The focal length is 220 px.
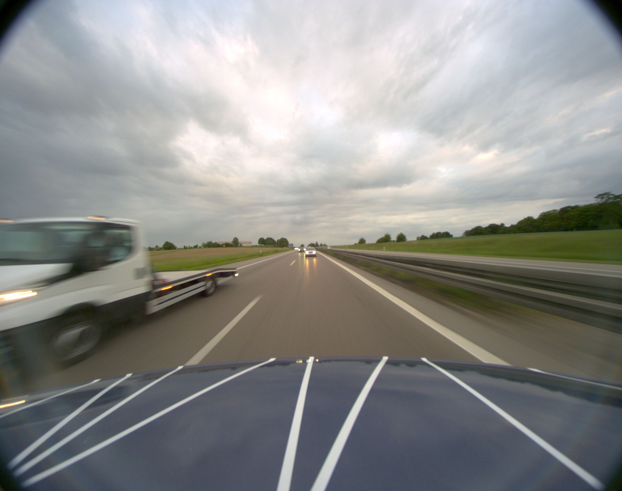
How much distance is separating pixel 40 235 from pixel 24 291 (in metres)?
1.57

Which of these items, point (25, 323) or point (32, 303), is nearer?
point (25, 323)

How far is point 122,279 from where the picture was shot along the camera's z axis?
3817 mm

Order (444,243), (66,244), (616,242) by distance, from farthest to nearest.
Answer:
(444,243), (616,242), (66,244)

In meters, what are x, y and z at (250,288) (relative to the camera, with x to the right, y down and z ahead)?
(-2.52, 1.65, 8.95)

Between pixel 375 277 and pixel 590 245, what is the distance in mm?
21774

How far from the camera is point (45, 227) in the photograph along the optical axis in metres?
3.88

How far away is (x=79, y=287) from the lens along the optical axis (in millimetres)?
3127

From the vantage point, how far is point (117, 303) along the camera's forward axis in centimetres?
367

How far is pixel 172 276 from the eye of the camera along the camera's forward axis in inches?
296

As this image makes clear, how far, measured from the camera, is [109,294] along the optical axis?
140 inches

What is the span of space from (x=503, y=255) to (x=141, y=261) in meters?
30.5

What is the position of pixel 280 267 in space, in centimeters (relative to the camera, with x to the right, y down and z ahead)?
(-252, 155, 1748)

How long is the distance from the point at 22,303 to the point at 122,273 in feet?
4.01

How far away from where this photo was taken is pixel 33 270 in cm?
316

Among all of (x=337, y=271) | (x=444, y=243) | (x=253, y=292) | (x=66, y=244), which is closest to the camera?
(x=66, y=244)

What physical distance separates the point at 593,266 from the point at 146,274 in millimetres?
22361

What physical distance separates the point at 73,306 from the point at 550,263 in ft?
79.9

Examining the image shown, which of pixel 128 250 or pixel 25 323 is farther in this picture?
pixel 128 250

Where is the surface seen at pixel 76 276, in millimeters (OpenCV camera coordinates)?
(-3371, 402, 3130)

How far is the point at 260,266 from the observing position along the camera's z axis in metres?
18.5

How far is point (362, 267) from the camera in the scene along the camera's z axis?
1523 cm

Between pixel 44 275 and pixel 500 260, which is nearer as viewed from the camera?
pixel 44 275
